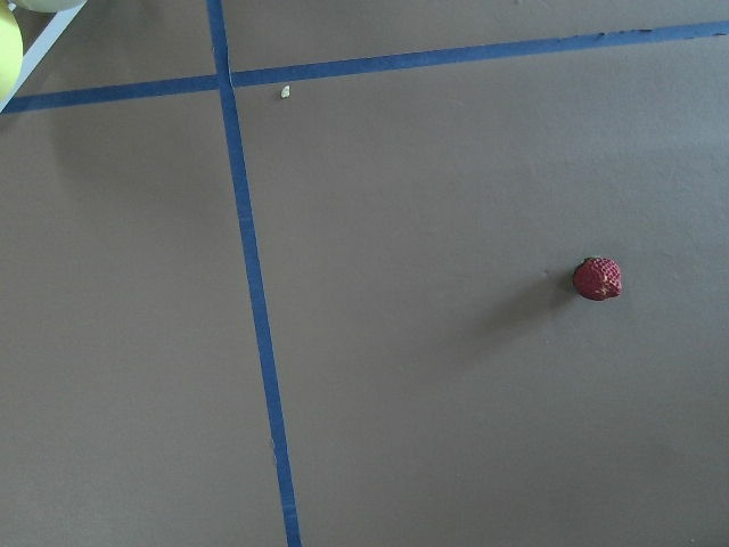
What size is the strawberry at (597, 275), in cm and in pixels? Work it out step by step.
True span ≈ 3.0 cm
Opposite edges: (597, 256), (597, 300)
Apparent span = 300 - 256 = 44 px
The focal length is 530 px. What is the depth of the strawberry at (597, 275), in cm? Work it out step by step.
Distance from the camera = focal length · true span / apparent span = 530 · 3.0 / 44 = 36.1 cm
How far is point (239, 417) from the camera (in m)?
0.372
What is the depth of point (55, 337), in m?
0.357
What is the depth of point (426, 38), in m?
0.362
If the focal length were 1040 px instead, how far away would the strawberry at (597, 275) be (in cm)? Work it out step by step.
Distance from the camera = focal length · true span / apparent span = 1040 · 3.0 / 44 = 70.9 cm
